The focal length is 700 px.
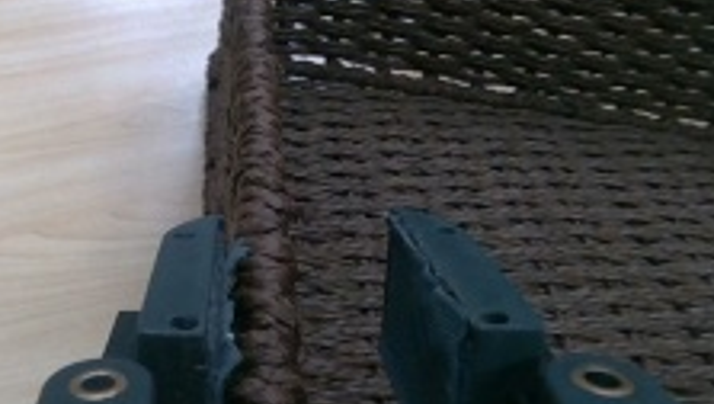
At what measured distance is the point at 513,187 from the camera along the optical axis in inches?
12.18

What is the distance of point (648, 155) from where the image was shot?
1.152ft

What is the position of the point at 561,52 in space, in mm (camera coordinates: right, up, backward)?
(92, 68, -345)

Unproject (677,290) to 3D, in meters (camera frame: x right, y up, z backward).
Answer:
(0.120, -0.034, -0.287)

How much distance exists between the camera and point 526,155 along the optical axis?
0.328 meters

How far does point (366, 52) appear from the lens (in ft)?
1.078

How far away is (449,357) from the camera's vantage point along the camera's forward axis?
82 millimetres

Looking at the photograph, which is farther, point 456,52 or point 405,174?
point 456,52

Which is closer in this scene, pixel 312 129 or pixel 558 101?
pixel 312 129

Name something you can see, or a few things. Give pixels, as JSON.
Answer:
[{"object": "basket wall", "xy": [264, 331]}]

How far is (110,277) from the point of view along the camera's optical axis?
0.783ft

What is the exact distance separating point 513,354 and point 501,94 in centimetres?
28.5

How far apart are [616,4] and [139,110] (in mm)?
218

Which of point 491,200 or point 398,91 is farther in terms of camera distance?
point 398,91

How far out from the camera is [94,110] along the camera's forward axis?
0.986ft

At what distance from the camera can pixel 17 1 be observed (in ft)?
1.140

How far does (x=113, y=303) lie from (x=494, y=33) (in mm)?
210

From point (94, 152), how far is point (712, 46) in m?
0.285
